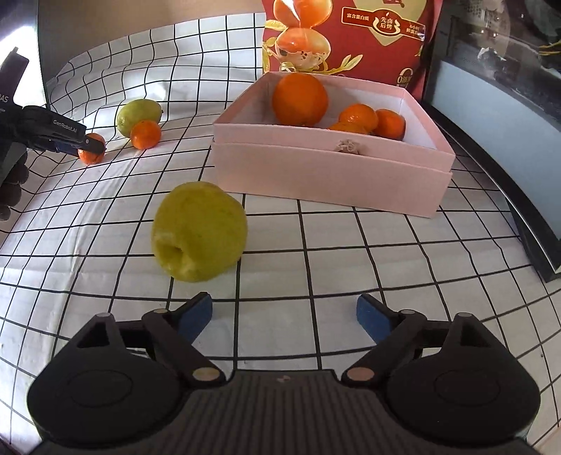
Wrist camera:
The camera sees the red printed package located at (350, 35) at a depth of 10.2 in.
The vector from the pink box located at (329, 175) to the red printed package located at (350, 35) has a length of 9.1 in.
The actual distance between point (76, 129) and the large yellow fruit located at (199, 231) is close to 8.7 in.
